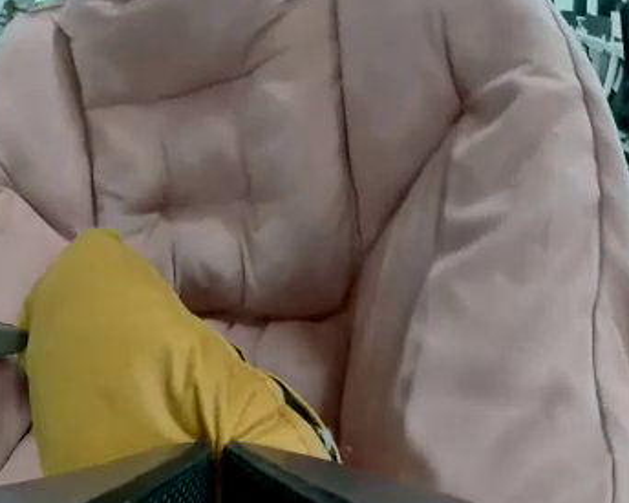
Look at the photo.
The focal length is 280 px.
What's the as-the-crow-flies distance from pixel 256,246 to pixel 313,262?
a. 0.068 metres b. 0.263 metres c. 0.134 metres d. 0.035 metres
a. 0.068 metres
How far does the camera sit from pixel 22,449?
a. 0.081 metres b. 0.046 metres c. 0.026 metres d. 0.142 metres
d. 0.142 metres
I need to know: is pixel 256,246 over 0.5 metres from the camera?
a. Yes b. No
b. No
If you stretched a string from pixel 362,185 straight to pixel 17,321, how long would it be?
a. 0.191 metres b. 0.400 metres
b. 0.400 metres
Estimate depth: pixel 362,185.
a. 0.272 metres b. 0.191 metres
a. 0.272 metres
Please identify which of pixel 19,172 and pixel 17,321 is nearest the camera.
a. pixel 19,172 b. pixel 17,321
b. pixel 17,321
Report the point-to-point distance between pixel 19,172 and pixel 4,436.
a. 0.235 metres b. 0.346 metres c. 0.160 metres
b. 0.346 metres
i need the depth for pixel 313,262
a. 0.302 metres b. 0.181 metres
a. 0.302 metres
